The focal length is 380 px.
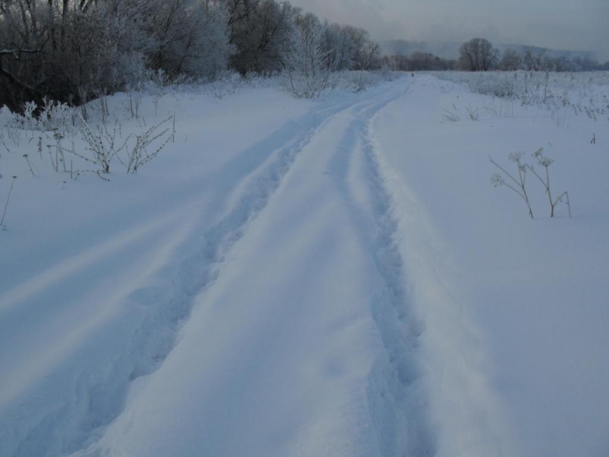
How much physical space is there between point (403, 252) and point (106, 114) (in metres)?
9.49

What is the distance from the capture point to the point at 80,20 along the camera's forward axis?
12.0 metres

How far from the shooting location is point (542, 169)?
456 cm

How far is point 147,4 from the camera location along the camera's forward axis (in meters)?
15.4

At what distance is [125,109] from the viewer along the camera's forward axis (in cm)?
1002

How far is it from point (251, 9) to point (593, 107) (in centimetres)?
2155

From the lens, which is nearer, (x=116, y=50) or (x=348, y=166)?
(x=348, y=166)

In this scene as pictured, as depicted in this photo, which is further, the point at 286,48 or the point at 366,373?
the point at 286,48

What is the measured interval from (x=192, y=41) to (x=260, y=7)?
934 cm

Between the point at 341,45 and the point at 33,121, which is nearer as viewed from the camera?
the point at 33,121

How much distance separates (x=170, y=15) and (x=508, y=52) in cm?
7791

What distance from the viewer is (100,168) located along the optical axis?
500 cm

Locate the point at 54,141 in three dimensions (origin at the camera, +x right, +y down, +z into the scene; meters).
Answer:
(-4.02, -1.40, 6.18)

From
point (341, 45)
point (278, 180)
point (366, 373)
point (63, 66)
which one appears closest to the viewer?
point (366, 373)

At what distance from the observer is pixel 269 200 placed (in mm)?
4477

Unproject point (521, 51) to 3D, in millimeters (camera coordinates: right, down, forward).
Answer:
(42619, -34690, 75375)

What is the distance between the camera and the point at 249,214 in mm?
4145

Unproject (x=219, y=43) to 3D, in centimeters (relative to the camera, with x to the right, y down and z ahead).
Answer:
(-411, -896, 1866)

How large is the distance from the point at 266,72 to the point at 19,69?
1542 cm

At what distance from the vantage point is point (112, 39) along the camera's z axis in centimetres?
1258

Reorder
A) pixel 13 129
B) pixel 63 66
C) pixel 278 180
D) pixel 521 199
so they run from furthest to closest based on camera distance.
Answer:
pixel 63 66 > pixel 13 129 > pixel 278 180 > pixel 521 199

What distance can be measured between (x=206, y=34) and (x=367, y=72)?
42.0ft

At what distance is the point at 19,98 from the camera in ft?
38.0
